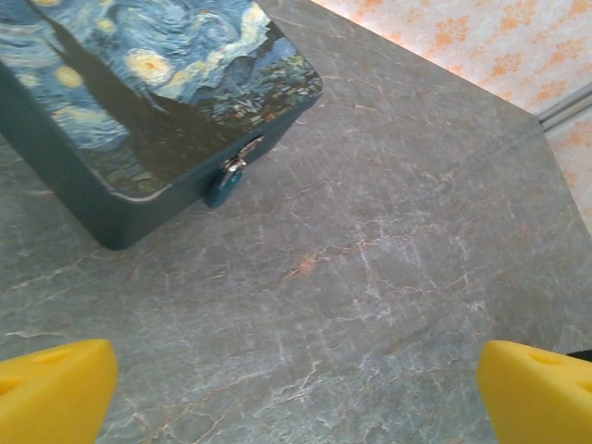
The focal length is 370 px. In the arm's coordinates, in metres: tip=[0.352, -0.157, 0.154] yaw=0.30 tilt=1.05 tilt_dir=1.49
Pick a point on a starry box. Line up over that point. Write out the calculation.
Starry box: pixel (141, 105)
Spot straight below the gripper: (163, 388)
Gap right in the picture ≈ -0.048 m
Gap up in the picture ≈ 0.123 m
Picture right, in the arm's axes = (cos(yaw), sin(yaw)) = (cos(0.30), sin(0.30)) = (0.955, 0.296)
Picture up, in the arm's axes = (-sin(yaw), cos(yaw)) = (-0.296, 0.955)
Move = gap right · picture right + gap up · picture up = -0.048 · (0.955, 0.296) + 0.123 · (-0.296, 0.955) = (-0.082, 0.103) m
Target = tip + move = (0.352, -0.157) + (-0.082, 0.103) = (0.270, -0.054) m
Distance to move = √((-0.082)² + 0.103²) = 0.132 m
Lined up to begin with (within 0.02 m)? 0.132 ≥ 0.02, so no
